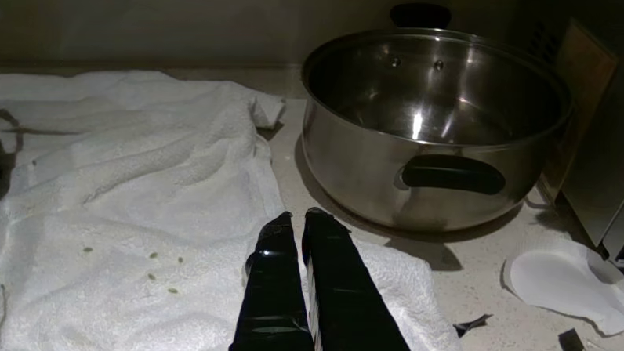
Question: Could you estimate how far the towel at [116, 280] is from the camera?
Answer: That's 43.3 cm.

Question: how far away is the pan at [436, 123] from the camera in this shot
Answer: Around 58.3 cm.

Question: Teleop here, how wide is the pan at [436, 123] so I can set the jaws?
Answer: 22.5 cm, roughly.

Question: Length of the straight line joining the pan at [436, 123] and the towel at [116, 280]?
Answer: The distance is about 39.9 cm.

